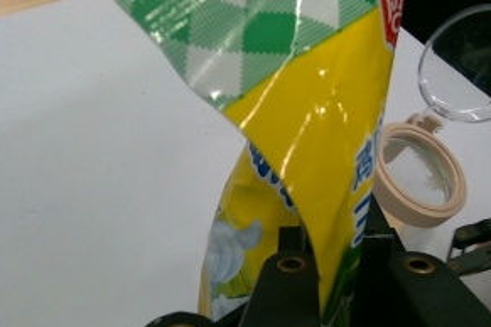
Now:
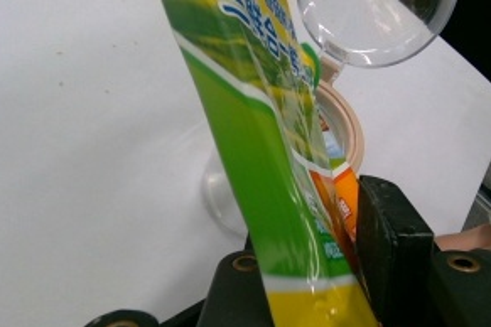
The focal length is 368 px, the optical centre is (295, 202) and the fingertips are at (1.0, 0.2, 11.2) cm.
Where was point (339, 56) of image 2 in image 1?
[445, 114]
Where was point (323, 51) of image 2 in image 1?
[430, 109]
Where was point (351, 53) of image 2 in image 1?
[456, 112]
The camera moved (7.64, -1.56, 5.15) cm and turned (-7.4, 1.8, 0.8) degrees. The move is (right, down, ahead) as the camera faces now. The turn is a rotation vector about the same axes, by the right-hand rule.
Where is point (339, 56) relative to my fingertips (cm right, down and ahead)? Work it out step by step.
Same point in image 1: (445, 114)
Lens distortion: small
Without the rotation = (445, 114) rotated by (7.4, -1.8, -0.8) degrees = (436, 61)
Shift in x = 436 - 339 = 97 px
Pixels from centre = 436 - 295 = 141 px
Depth = (focal length * move right - pixels from centre * move ahead) / shift = (368 * 7.64 - 141 * 5.15) / 97 = (2811.52 - 726.15) / 97 = 2085.37 / 97 = 21.5 cm
Right of the camera = (x - centre x) * depth / focal length = (339 - 295) * 21.5 / 368 = 2.6 cm
Down from the camera = (y - centre y) * depth / focal length = (56 - 202) * 21.5 / 368 = -8.5 cm
Offset = (right, down, depth) - fingertips = (2.6, -8.5, 21.5) - (1.0, 0.2, 11.2) = (1.6, -8.7, 10.3) cm
Between the fingers? no
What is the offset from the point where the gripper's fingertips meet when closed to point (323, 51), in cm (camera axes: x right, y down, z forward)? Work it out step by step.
Same point in image 1: (430, 109)
Lens distortion: small
Without the rotation = (430, 109) rotated by (7.4, -1.8, -0.8) degrees = (421, 56)
Shift in x = 421 - 323 = 98 px
Pixels from centre = 421 - 295 = 126 px
Depth = (focal length * move right - pixels from centre * move ahead) / shift = (368 * 7.64 - 126 * 5.15) / 98 = (2811.52 - 648.9) / 98 = 2162.62 / 98 = 22.1 cm
Right of the camera = (x - centre x) * depth / focal length = (323 - 295) * 22.1 / 368 = 1.7 cm
Down from the camera = (y - centre y) * depth / focal length = (51 - 202) * 22.1 / 368 = -9.1 cm
Offset = (right, down, depth) - fingertips = (1.7, -9.1, 22.1) - (1.0, 0.2, 11.2) = (0.7, -9.3, 10.9) cm
Between the fingers? no
